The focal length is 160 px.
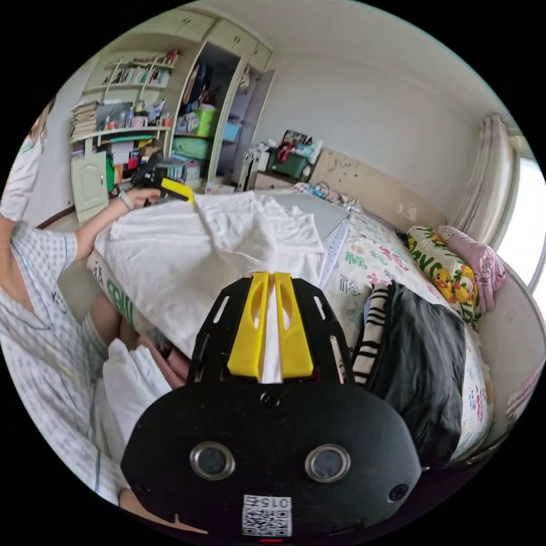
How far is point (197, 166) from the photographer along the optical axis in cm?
211.2

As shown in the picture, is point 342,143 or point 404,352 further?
point 342,143

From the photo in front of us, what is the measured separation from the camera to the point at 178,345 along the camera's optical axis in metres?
0.22

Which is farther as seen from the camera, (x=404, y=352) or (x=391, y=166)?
(x=391, y=166)

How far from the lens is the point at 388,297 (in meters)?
0.33

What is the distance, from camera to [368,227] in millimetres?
1322

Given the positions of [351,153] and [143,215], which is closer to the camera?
[143,215]

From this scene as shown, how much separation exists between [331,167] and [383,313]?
2.49 metres

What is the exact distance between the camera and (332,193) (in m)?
1.79

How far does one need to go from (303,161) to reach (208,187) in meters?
1.43

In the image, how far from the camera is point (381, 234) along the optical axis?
4.221ft

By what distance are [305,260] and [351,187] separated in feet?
7.54

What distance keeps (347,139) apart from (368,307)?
105.53 inches

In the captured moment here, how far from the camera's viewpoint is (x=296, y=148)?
1.86 meters

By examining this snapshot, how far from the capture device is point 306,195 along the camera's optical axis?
1482 mm

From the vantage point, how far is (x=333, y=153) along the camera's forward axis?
6.237ft

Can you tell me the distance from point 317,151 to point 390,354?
2694mm

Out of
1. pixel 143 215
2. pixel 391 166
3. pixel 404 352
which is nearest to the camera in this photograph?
pixel 404 352

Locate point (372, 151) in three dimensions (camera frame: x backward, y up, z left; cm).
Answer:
(-166.4, 185.3, -146.1)

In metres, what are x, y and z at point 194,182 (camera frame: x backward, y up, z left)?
(-2.233, 1.565, 1.319)

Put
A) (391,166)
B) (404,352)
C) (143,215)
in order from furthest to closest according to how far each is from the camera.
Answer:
1. (391,166)
2. (143,215)
3. (404,352)

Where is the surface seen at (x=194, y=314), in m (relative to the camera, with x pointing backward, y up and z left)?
(-0.254, -0.065, 0.136)

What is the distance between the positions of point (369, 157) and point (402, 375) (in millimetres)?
2752
